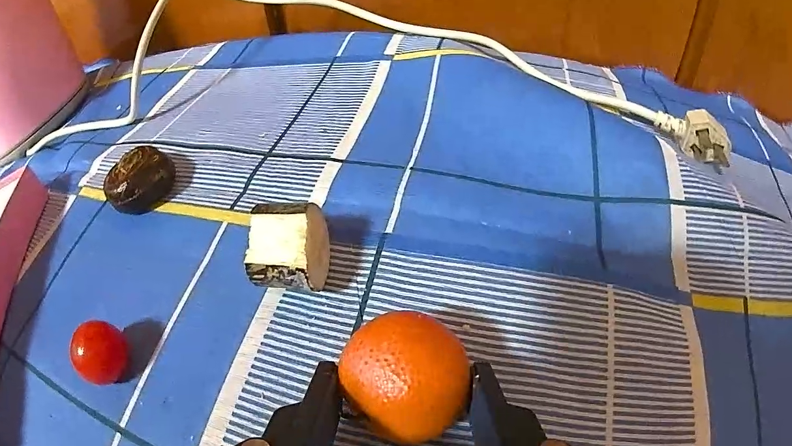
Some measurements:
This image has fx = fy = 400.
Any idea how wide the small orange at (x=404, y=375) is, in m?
0.033 meters
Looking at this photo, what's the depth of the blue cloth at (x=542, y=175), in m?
0.188 meters
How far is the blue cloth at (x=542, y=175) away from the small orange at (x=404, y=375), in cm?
13.4 centimeters
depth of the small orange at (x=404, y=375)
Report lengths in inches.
3.9 inches
